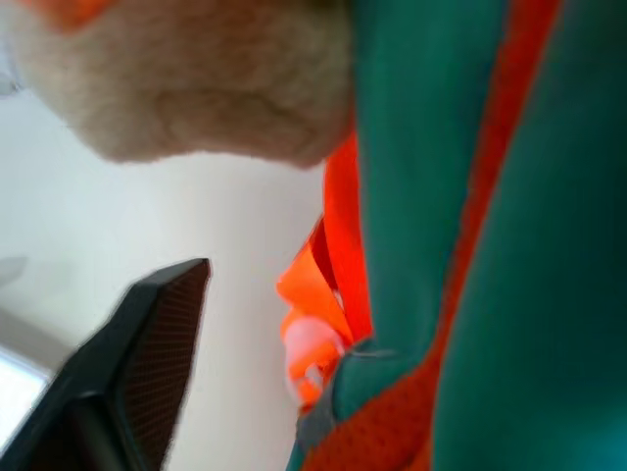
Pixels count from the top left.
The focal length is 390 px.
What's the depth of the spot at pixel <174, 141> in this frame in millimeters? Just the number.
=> 69
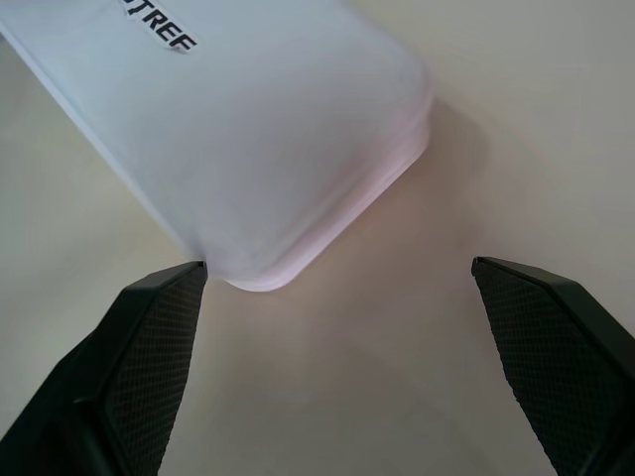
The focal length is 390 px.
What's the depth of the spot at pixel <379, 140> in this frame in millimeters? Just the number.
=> 104
